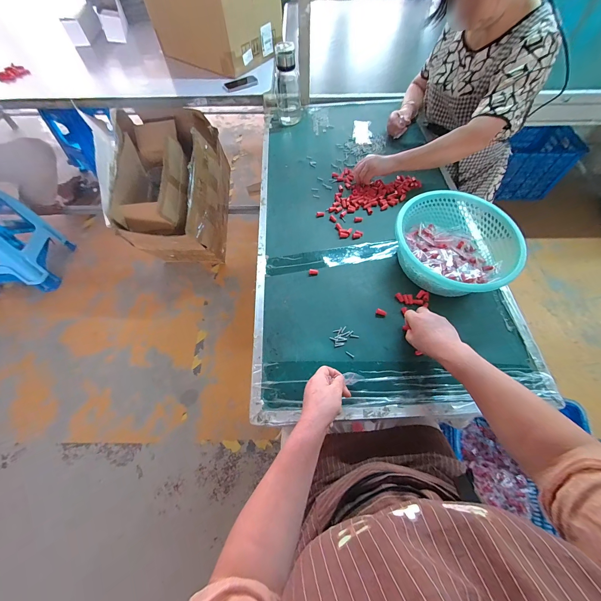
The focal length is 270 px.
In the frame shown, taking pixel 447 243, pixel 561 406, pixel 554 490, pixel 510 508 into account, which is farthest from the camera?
pixel 510 508

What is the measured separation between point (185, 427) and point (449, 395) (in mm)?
1125

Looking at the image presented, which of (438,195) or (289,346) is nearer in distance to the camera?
(289,346)

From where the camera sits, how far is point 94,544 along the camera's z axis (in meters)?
1.021

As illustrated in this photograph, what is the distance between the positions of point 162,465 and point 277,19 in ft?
6.770

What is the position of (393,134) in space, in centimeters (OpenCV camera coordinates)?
(33.1, -59.5, 96.6)

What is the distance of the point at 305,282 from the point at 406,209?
0.299m

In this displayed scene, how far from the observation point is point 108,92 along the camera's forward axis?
1.698 m

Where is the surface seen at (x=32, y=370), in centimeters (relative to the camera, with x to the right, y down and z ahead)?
(-128.9, 33.4, 129.8)

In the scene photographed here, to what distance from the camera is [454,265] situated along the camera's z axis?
0.618 m

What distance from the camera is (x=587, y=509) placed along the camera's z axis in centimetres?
26.6

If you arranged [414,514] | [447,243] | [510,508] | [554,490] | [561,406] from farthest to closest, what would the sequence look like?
[510,508]
[447,243]
[561,406]
[554,490]
[414,514]

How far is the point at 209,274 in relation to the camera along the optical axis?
159.6 centimetres

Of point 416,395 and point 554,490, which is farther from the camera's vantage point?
point 416,395

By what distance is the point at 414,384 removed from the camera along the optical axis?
1.802 feet

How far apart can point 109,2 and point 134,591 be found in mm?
2804

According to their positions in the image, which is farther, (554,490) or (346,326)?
(346,326)

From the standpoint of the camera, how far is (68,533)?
3.368 ft

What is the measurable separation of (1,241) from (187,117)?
109.5cm

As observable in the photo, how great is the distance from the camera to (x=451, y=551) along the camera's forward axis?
0.732 ft

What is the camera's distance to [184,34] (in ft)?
3.946

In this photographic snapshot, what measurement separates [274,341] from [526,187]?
88.11 inches

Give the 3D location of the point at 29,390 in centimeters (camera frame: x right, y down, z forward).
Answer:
(-127.0, 42.3, 126.8)
